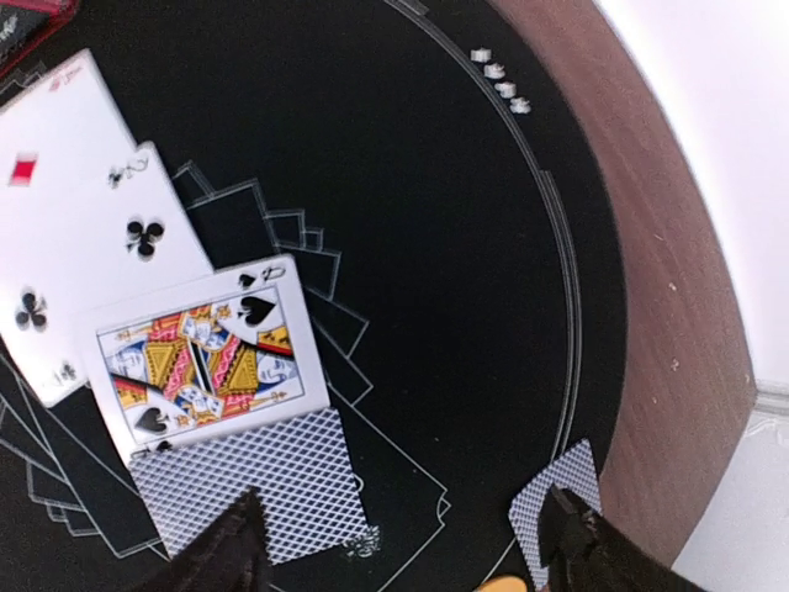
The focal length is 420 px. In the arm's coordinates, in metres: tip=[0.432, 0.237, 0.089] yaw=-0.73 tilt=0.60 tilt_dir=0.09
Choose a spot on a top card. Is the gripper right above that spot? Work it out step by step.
Top card: pixel (212, 357)
Where the gripper would land: (330, 436)
Error right in the image ≈ -0.043 m
Error up in the image ≈ 0.034 m
Image right, in the arm's axes = (cos(yaw), sin(yaw)) = (cos(-0.73), sin(-0.73)) = (0.745, -0.667)
Image up, in the arm's axes = (-sin(yaw), cos(yaw)) = (0.667, 0.745)
Move = error right × image right + error up × image up = -0.043 × (0.745, -0.667) + 0.034 × (0.667, 0.745) = (-0.009, 0.054) m
Goal = tip + move = (0.432, 0.237) + (-0.009, 0.054) = (0.423, 0.291) m
Distance to move = √((-0.009)² + 0.054²) = 0.055 m
Lined up (within 0.02 m)? 0.055 ≥ 0.02, so no
